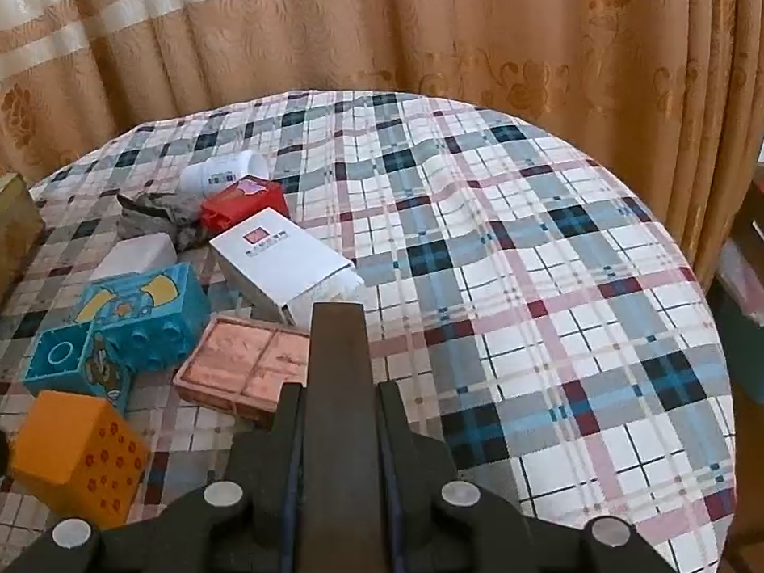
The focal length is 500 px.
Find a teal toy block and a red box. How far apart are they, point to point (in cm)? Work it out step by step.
Teal toy block: pixel (151, 319), depth ≈ 20.8 cm
Red box: pixel (249, 195), depth ≈ 27.9 cm
Offset in the image plane ≈ 7.2 cm
Depth offset = 27.9 - 20.8 = 7.1 cm
Total distance = √(offset in the image plane² + depth offset²) = √(7.2² + 7.1²) = 10.1 cm
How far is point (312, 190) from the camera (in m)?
0.329
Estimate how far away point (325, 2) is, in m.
0.437
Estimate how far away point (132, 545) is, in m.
0.065
